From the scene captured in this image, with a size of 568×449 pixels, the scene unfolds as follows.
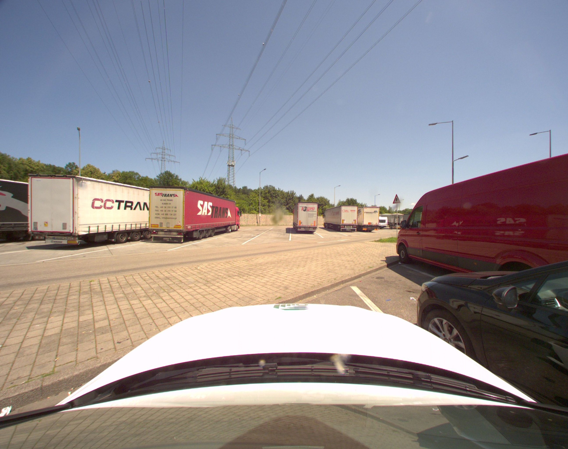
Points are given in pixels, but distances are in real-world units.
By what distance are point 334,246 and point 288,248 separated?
2684 mm

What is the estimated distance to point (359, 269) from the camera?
21.4 ft

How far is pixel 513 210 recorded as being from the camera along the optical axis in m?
3.80

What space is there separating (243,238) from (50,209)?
12241 millimetres

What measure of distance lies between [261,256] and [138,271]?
410cm

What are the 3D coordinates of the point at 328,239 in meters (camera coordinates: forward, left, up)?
(19.44, -3.68, -1.48)

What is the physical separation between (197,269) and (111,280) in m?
2.00

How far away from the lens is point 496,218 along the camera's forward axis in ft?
13.6

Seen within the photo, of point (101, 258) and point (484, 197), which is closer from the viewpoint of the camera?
point (484, 197)

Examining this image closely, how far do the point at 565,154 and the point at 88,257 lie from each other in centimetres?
1534

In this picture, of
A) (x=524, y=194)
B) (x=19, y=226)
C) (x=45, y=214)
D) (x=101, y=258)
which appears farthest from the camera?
(x=19, y=226)

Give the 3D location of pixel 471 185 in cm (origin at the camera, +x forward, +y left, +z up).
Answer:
(485, -418, 85)

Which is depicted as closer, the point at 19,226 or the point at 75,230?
the point at 75,230

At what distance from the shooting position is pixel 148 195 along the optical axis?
48.6 feet

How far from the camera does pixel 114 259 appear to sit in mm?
9242

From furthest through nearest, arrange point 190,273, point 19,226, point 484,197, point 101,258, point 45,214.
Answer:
point 19,226, point 45,214, point 101,258, point 190,273, point 484,197

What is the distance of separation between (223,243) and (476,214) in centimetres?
1482

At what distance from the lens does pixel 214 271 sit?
6.13 metres

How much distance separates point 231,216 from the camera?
1039 inches

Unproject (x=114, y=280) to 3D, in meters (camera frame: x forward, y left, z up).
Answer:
(5.14, 4.19, -1.37)

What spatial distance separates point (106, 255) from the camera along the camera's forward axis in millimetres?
10578

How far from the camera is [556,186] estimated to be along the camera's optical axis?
10.4 ft

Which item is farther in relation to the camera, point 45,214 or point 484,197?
point 45,214
